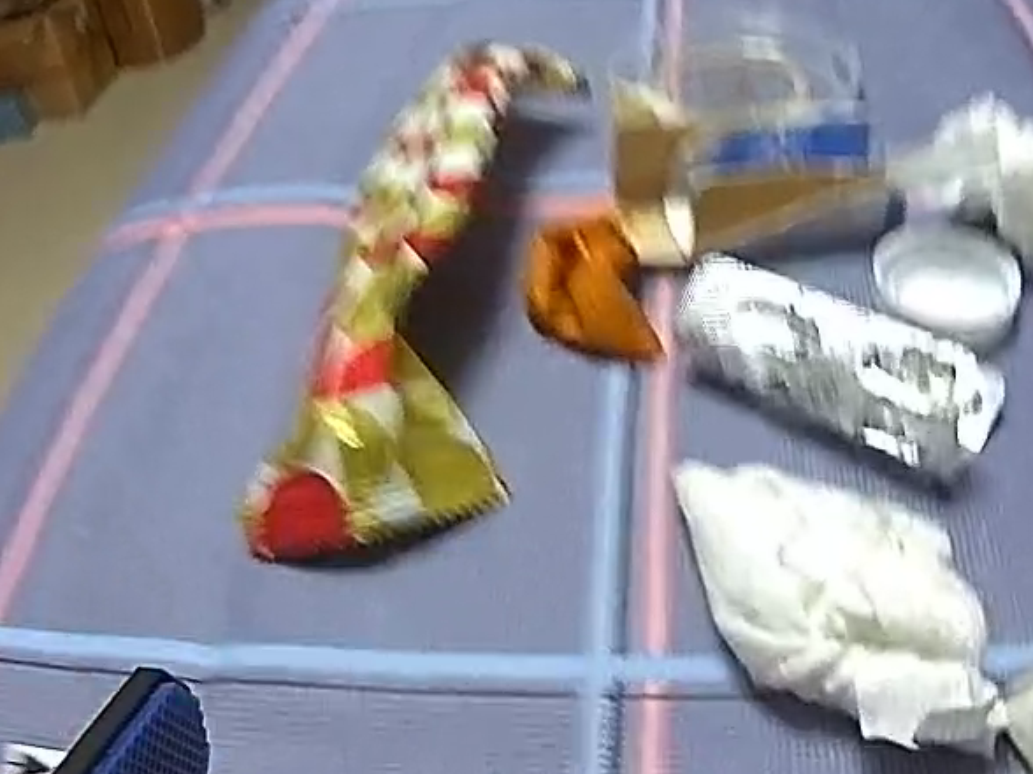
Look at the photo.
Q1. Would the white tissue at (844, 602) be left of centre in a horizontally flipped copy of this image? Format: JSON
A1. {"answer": "yes"}

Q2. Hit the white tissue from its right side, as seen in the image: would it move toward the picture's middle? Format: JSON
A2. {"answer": "yes"}

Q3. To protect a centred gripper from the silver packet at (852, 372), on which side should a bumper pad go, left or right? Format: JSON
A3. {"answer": "right"}

